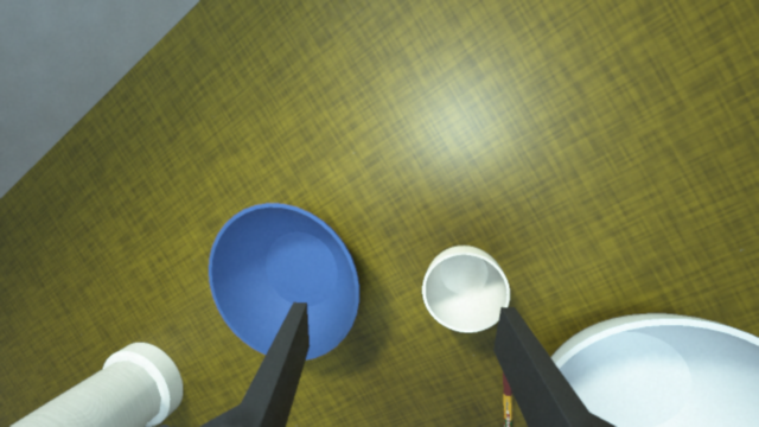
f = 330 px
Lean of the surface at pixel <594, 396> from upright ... 90°
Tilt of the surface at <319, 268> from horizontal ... 0°
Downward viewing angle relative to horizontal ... 73°
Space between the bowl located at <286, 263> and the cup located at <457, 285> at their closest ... 4.8 cm
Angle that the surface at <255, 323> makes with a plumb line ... 30°
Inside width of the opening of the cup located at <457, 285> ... 5.5 cm
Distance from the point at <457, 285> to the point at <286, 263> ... 15.3 cm
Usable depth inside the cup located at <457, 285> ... 4.0 cm
